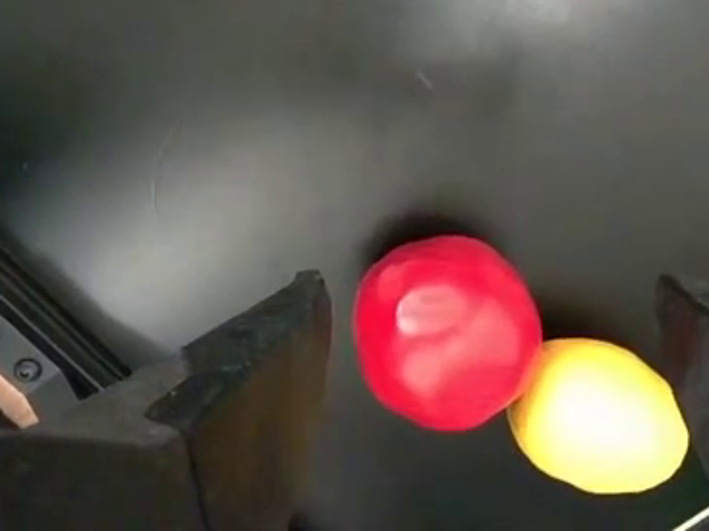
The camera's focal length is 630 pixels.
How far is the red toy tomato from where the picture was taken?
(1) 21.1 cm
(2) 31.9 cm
1
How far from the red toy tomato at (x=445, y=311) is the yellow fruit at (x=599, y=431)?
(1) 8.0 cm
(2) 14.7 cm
1
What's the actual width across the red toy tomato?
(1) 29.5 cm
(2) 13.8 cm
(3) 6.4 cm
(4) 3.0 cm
3
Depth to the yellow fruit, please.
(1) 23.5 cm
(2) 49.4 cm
1
